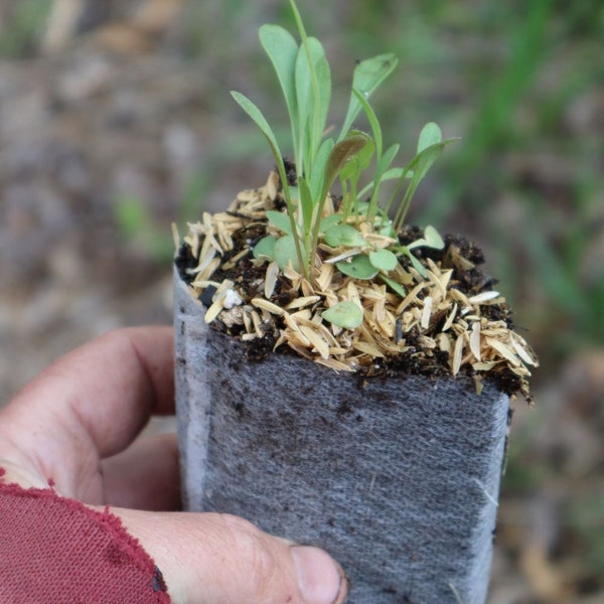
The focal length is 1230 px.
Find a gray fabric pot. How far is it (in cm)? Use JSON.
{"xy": [343, 462], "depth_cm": 23.9}
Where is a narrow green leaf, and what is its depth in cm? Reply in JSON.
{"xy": [311, 99], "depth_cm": 24.6}
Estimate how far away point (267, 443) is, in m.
0.241
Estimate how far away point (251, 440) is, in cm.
24.2
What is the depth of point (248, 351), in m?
0.231
